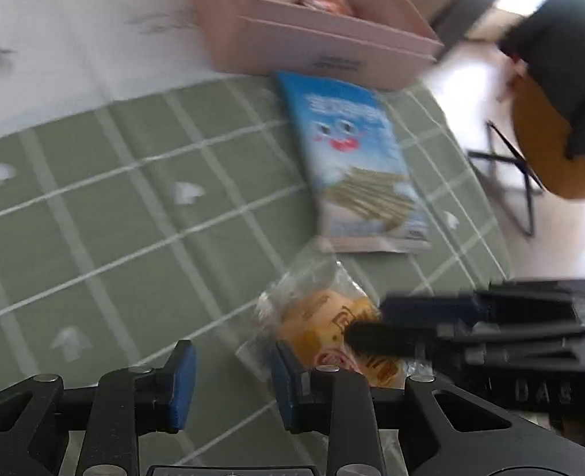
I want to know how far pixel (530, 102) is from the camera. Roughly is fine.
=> 5 ft
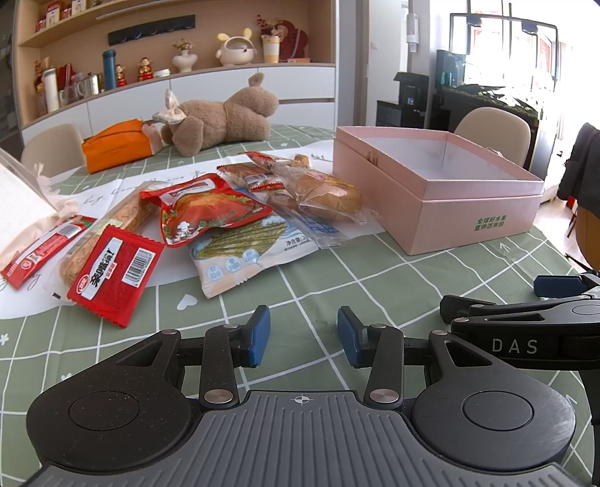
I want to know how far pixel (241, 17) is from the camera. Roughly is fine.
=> 4 ft
